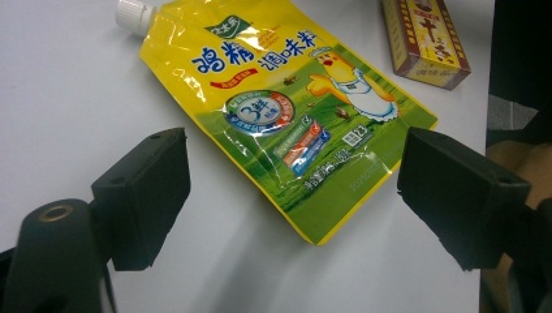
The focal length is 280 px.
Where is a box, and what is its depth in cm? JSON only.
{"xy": [430, 61], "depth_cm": 23.4}
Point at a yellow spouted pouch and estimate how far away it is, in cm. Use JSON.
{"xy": [307, 118], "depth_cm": 16.7}
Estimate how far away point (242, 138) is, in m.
0.155
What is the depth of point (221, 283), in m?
0.131
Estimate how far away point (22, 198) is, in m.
0.130
